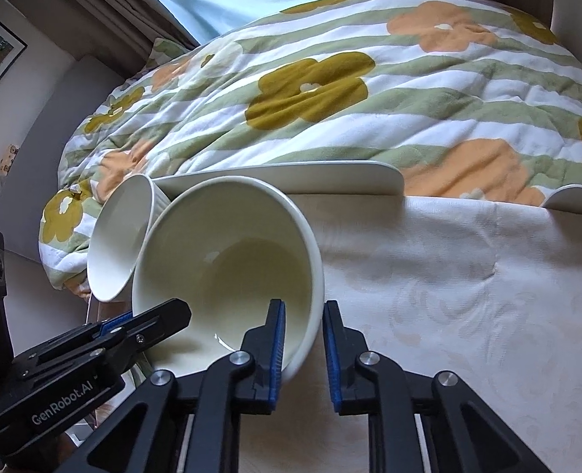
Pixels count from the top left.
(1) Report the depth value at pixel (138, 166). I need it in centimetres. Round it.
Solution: 67 centimeters
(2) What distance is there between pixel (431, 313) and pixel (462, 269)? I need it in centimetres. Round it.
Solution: 3 centimeters
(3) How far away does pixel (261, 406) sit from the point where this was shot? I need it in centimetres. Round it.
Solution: 6 centimeters
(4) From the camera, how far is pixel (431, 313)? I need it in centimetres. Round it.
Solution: 12 centimeters
